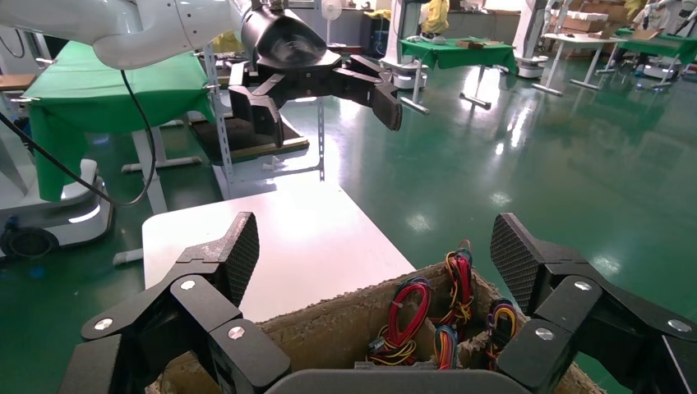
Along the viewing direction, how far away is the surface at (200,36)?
Around 48.8 cm.

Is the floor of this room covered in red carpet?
No, it isn't.

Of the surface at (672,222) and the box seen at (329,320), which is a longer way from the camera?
The surface at (672,222).

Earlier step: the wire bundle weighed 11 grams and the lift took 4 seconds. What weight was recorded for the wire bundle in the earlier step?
The wire bundle weighed 11 grams.

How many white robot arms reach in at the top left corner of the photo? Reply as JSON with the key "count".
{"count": 1}

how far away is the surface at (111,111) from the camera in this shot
Around 125.1 cm.

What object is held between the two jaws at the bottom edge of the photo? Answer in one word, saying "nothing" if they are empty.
Nothing

